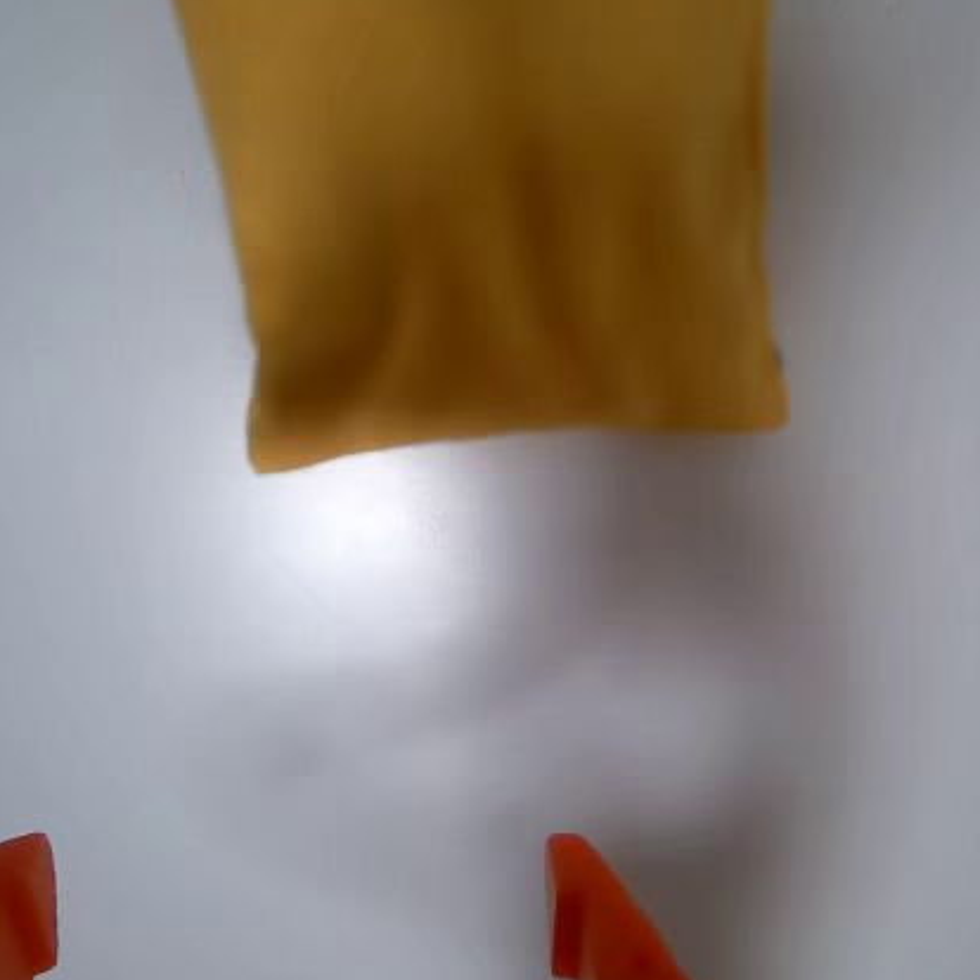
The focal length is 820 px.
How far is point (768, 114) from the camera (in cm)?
14.8
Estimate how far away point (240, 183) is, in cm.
14.0
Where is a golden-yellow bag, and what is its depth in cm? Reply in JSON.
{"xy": [479, 79], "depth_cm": 13.6}
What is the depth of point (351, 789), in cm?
19.8
